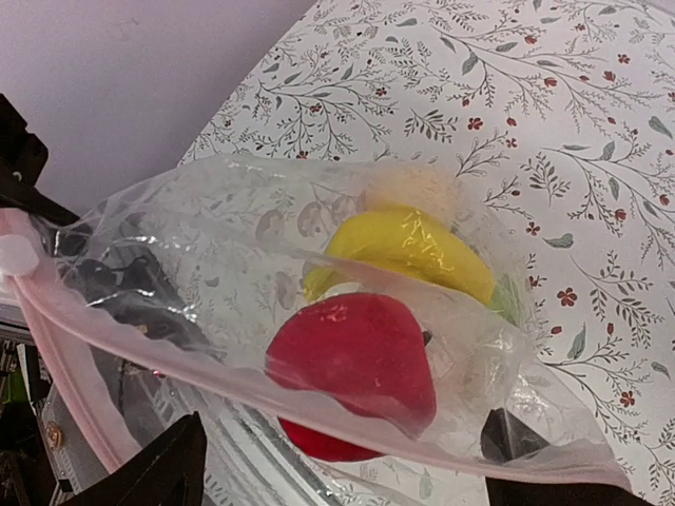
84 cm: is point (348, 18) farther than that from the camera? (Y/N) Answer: N
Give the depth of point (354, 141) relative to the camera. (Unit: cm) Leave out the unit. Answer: 40.3
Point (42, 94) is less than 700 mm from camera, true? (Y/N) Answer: Y
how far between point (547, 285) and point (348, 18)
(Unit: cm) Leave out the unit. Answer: 47.8
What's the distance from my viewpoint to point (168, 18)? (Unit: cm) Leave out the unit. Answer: 43.7
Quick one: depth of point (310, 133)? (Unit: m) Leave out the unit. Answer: 0.437
